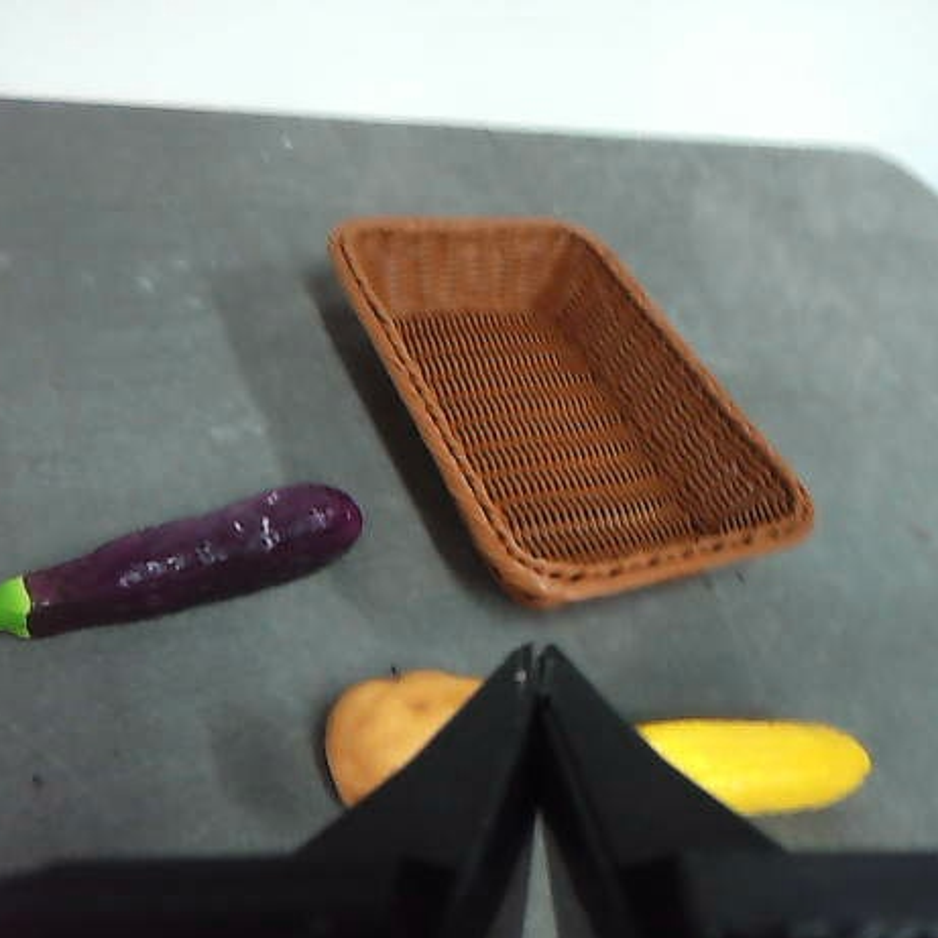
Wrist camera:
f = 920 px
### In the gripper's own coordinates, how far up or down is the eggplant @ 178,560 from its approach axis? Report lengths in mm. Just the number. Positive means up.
-95

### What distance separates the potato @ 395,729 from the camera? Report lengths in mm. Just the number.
350

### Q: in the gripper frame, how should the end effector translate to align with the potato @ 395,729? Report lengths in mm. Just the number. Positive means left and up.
53, -136

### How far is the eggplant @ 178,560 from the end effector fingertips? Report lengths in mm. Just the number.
305

